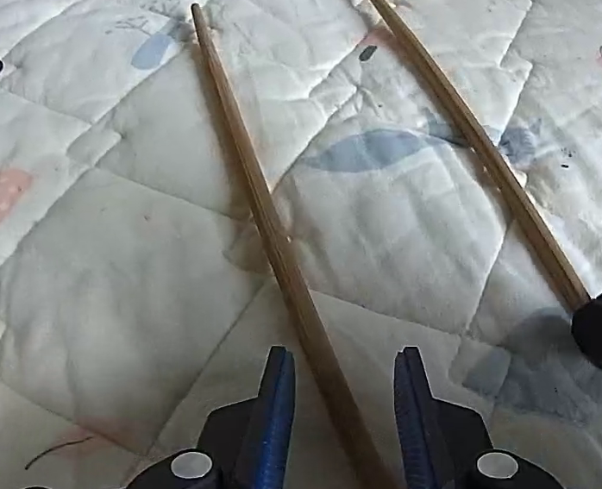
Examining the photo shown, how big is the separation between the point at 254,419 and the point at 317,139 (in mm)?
117

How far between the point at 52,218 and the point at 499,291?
145 mm

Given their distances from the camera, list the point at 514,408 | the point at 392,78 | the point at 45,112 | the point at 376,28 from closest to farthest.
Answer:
1. the point at 514,408
2. the point at 45,112
3. the point at 392,78
4. the point at 376,28

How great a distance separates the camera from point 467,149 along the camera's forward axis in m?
0.190

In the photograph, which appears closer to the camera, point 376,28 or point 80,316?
point 80,316

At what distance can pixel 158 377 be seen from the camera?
0.443 feet

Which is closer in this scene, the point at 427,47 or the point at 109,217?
the point at 109,217

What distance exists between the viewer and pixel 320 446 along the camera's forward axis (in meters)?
0.127

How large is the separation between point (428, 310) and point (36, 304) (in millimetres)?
116

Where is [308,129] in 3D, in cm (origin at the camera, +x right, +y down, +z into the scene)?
(0.2, -4.2, 19.0)

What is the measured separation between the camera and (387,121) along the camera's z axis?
0.196 meters

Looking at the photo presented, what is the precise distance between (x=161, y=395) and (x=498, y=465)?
8.9cm

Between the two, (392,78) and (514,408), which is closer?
(514,408)

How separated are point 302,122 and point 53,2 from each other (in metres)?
0.161

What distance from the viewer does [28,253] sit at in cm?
15.2

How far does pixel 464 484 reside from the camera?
0.074 m

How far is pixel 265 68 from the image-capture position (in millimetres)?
209

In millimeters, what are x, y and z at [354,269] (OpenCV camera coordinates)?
(16, 7, 158)

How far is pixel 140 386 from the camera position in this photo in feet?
0.436

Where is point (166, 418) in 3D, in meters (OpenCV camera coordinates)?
(-0.035, 0.045, 0.129)

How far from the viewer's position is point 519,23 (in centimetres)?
25.3

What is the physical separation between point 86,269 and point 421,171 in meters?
0.116

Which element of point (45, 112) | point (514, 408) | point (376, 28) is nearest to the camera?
point (514, 408)
